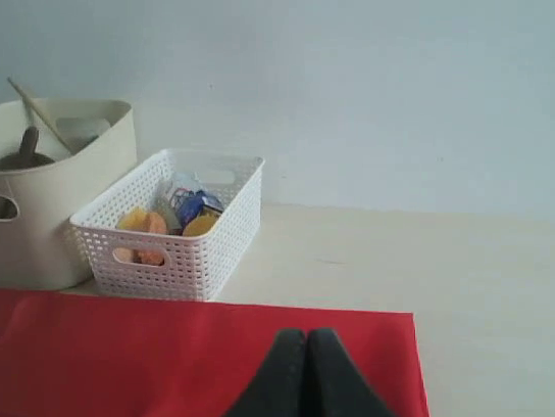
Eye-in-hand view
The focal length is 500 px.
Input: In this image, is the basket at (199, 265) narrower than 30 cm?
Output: yes
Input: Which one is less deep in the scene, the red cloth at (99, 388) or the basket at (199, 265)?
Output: the red cloth
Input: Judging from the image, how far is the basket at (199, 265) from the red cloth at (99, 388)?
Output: 13.7 cm
